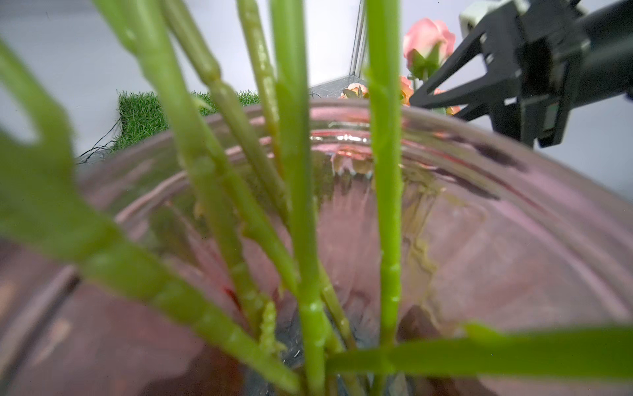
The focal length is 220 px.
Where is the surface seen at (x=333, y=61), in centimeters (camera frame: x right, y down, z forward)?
(5.1, -37.4, 66.0)

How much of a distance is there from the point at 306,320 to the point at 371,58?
61 mm

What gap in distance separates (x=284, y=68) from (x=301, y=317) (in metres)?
0.053

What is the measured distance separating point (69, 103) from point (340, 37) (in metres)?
0.604

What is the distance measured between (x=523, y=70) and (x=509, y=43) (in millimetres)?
20

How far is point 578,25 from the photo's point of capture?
0.421ft

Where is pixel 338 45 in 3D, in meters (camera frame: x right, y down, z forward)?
(0.061, -0.402, 0.636)

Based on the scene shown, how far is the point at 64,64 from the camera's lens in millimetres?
322

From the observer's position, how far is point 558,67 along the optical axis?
0.137 m

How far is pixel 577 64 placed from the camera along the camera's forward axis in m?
0.134

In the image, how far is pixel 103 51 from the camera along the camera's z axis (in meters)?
0.343

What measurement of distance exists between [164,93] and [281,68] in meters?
0.025

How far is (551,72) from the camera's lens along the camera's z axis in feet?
0.460

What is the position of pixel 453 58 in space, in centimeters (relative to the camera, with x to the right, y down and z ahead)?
(10.4, -9.7, 16.8)

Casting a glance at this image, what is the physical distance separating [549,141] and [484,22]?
10.4 centimetres

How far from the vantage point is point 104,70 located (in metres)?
0.353

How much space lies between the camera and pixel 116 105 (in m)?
0.382

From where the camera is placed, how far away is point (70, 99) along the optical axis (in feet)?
1.120
